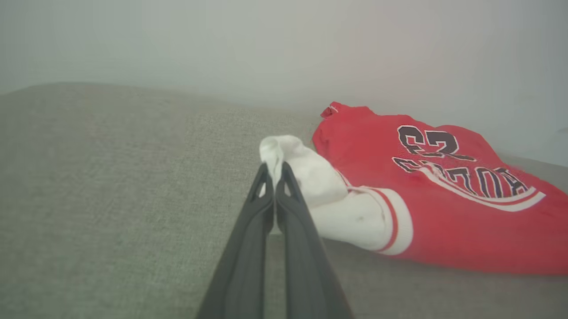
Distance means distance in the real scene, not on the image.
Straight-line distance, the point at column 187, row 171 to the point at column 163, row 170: 21 millimetres.
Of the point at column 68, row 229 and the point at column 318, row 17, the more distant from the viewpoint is the point at column 318, row 17.
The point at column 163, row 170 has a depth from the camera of 193 millimetres.
